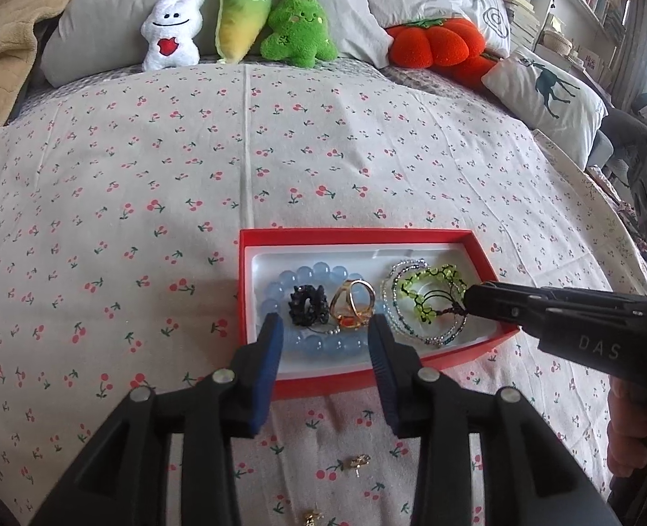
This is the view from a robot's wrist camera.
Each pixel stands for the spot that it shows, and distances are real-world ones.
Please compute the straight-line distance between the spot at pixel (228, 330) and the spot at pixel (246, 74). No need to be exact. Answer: 0.35 m
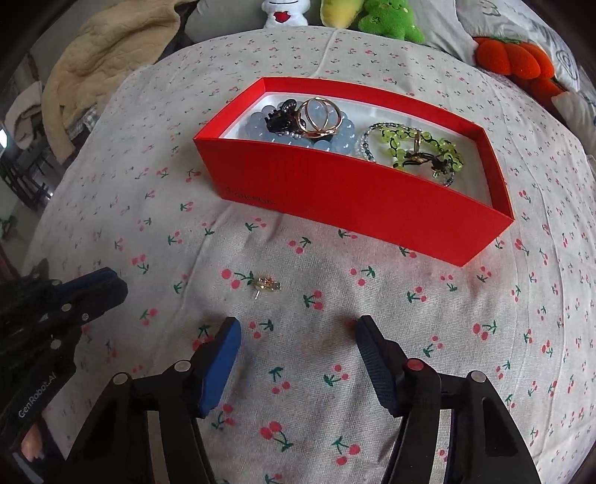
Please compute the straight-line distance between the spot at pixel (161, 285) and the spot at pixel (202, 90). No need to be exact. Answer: 0.28 m
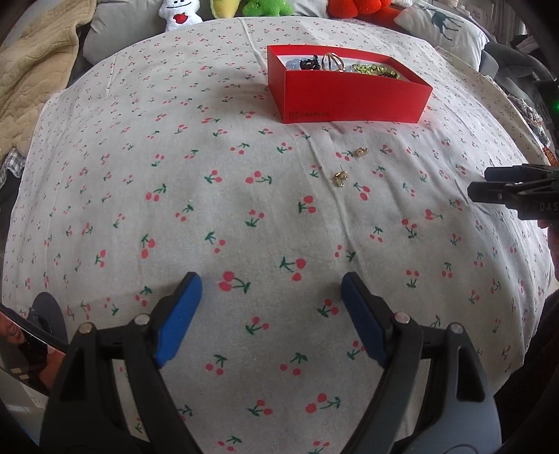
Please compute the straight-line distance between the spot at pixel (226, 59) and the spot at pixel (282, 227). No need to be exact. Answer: 0.30 m
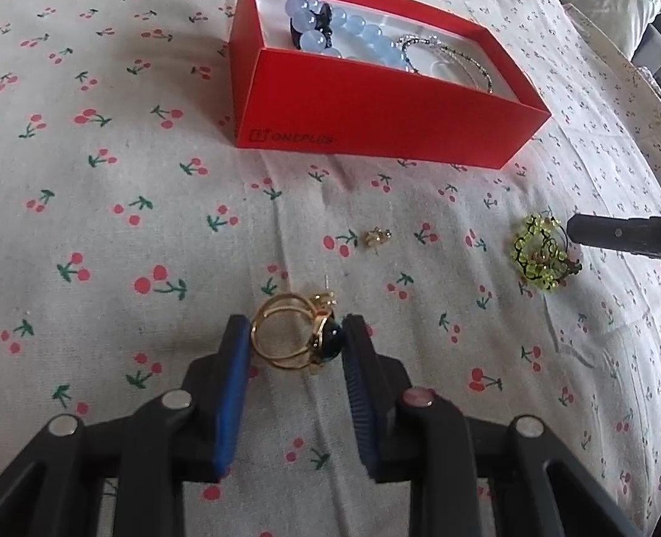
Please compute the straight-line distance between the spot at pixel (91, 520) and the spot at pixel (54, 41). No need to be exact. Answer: 0.23 m
